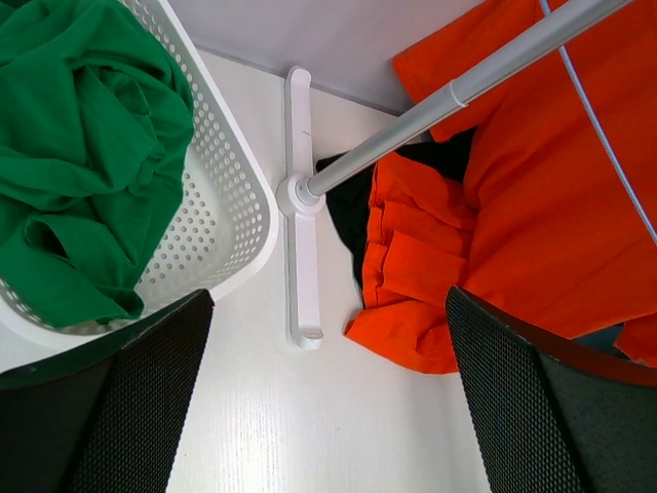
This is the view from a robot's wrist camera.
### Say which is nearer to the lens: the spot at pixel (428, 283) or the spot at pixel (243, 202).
spot at pixel (243, 202)

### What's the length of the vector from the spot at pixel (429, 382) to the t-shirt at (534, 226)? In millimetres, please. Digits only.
246

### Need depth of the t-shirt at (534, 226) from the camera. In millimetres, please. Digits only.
491

